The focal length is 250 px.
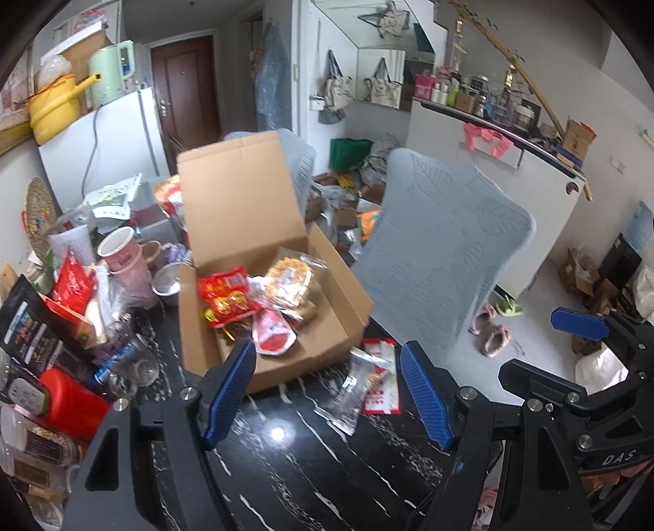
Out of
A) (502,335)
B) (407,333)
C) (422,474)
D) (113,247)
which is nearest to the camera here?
(422,474)

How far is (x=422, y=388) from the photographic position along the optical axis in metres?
0.084

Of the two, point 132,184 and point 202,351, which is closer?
point 202,351

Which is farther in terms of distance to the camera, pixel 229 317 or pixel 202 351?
pixel 229 317

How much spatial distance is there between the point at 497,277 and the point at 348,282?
0.429 m

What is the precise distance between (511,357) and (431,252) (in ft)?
3.552

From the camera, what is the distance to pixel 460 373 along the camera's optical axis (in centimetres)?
108.9

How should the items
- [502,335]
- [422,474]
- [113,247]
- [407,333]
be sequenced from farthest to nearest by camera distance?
1. [502,335]
2. [407,333]
3. [113,247]
4. [422,474]

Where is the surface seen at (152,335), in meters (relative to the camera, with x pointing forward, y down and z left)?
(0.415, 0.122, 0.355)

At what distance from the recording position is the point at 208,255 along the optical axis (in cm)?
43.4

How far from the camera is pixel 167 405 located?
0.063m

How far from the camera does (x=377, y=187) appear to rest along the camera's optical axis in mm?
1875

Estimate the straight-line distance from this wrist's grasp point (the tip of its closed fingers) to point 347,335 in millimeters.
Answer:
315

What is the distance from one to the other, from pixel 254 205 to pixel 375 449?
0.475 m

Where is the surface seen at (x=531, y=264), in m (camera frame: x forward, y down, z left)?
(1.161, -0.074, -1.264)

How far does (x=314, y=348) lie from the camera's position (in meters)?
0.419

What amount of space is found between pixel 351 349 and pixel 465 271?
401 mm

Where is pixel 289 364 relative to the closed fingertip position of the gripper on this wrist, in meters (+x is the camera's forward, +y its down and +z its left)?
(0.186, 0.081, 0.048)

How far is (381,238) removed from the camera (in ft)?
2.399

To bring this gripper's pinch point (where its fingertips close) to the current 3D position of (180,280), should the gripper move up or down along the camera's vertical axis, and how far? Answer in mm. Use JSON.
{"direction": "up", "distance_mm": 29}

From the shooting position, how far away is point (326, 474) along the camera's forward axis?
27.6cm

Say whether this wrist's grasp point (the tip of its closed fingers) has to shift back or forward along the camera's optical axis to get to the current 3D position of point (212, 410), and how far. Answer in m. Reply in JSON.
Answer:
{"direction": "back", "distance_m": 0.063}

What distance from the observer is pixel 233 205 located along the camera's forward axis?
1.477 feet

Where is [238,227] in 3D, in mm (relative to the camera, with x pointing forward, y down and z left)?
(453, -94, 166)

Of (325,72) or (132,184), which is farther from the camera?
(325,72)

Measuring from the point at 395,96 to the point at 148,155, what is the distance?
2238mm

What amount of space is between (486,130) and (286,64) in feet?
4.819
